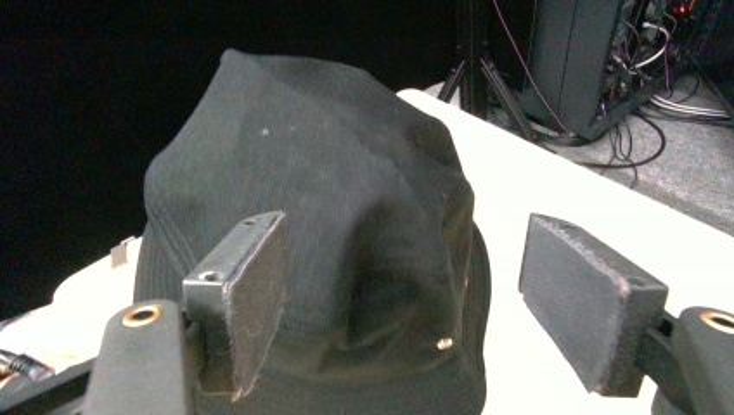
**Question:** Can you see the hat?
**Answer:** yes

